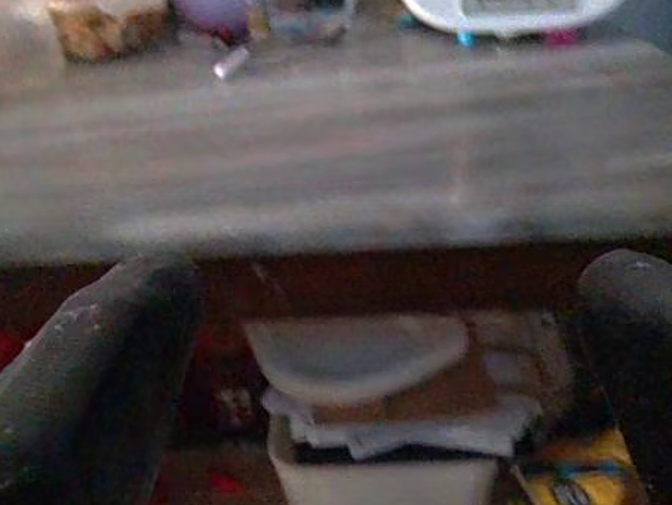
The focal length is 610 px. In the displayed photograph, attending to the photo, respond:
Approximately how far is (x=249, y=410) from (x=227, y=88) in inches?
24.74

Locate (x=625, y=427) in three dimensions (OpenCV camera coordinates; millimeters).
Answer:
(41, 25, 84)

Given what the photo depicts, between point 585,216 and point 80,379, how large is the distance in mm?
311

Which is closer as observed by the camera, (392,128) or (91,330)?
(91,330)

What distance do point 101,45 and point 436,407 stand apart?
0.594m

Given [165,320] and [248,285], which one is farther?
[248,285]

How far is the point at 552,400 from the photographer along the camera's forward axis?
2.716 feet

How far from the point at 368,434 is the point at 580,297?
705mm

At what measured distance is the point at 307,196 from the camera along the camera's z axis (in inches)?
13.99

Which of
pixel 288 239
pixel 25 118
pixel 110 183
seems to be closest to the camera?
pixel 288 239

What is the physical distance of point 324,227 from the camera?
1.092ft

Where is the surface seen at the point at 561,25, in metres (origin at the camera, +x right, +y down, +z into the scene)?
(0.236, -0.236, 0.621)

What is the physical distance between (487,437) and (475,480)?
0.242ft

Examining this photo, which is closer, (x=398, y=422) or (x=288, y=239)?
(x=288, y=239)

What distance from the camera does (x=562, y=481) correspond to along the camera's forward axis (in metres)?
0.837

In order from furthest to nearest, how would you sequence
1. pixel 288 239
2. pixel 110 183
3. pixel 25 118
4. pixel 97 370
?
pixel 25 118, pixel 110 183, pixel 288 239, pixel 97 370

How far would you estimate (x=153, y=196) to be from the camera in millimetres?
369

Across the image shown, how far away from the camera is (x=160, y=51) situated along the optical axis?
69.5cm

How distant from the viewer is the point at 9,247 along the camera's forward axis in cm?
34.0

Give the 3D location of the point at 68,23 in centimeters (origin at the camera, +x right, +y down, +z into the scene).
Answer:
(-28.3, -24.3, 64.7)

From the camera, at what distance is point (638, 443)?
81 mm

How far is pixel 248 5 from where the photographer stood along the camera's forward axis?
2.345 ft

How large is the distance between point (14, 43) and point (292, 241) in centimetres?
41.7
